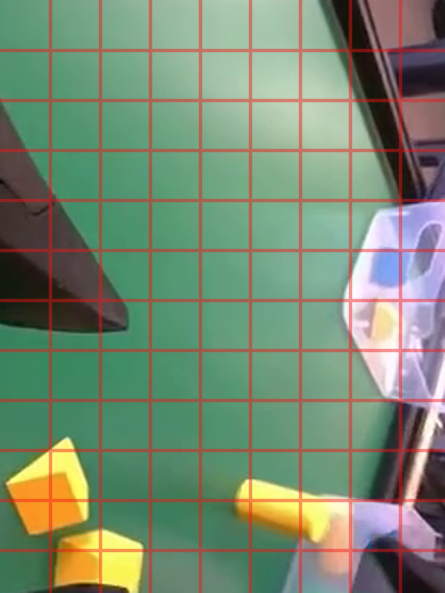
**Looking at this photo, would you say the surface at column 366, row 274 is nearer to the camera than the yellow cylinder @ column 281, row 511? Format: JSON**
{"value": false}

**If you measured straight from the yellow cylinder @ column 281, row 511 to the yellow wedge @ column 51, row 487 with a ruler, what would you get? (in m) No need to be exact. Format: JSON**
{"value_m": 0.19}

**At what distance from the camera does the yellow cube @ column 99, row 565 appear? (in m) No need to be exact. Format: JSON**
{"value_m": 0.25}

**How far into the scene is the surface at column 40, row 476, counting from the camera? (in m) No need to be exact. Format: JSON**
{"value_m": 0.25}

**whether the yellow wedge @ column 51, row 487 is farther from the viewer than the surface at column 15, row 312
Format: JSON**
{"value": true}

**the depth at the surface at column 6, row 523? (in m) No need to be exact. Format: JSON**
{"value_m": 0.25}

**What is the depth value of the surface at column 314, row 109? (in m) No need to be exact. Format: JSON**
{"value_m": 0.47}

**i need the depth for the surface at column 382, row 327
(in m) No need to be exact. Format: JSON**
{"value_m": 0.51}

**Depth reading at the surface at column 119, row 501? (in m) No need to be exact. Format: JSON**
{"value_m": 0.31}

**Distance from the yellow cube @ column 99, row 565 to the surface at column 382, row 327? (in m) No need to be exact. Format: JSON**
{"value_m": 0.34}

